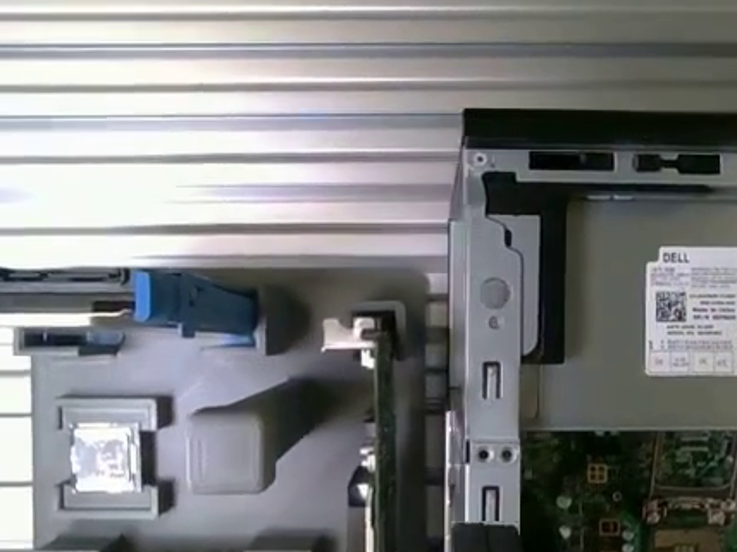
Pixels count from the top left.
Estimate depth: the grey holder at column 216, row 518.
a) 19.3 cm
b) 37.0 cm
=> b
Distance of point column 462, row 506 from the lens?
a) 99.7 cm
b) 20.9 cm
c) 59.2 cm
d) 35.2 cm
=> b
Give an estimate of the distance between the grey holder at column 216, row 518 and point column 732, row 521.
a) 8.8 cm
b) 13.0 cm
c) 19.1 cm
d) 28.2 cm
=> d
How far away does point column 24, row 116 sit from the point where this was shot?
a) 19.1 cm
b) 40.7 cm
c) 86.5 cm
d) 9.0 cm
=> b
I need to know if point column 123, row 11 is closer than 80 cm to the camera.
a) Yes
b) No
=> a
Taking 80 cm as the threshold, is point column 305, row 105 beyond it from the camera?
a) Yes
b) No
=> b
